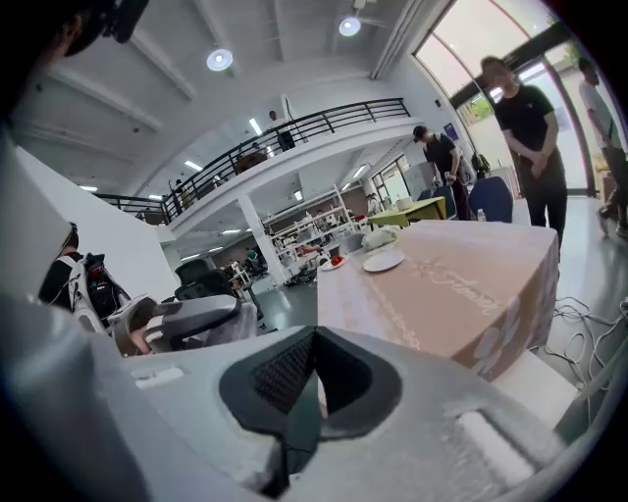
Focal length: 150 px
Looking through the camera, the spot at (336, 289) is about 46.6 cm away.
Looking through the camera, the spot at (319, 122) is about 298.6 cm away.
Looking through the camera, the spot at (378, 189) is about 478.2 cm away.
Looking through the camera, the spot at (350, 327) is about 27.4 cm away.
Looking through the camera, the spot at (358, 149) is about 334.6 cm away.
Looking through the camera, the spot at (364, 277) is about 46.2 cm away.
